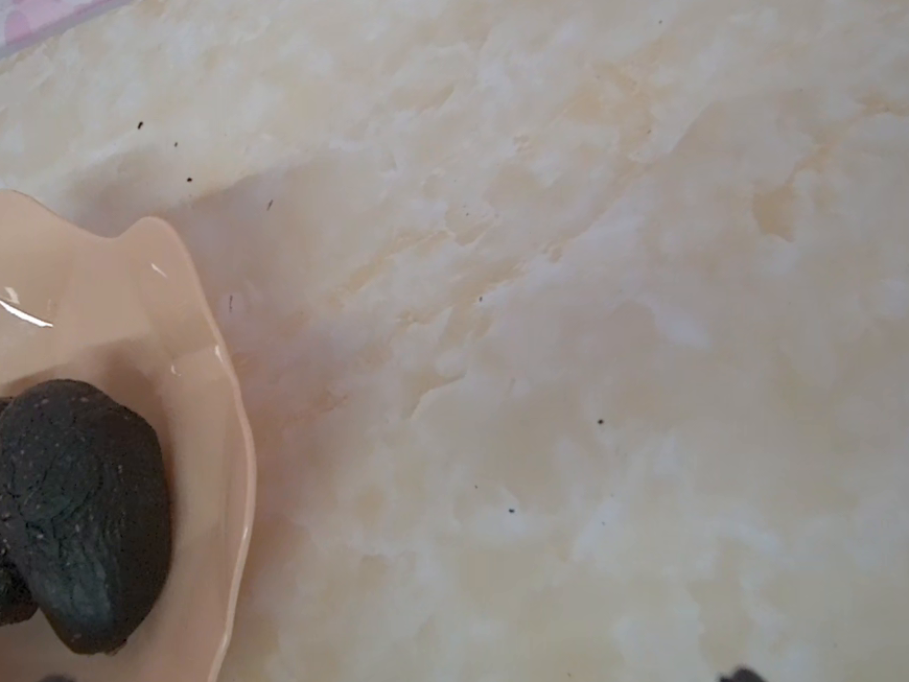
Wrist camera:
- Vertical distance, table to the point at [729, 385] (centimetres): 0.0
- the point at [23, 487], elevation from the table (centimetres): 6.4
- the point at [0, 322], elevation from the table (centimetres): 3.5
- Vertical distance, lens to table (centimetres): 25.0
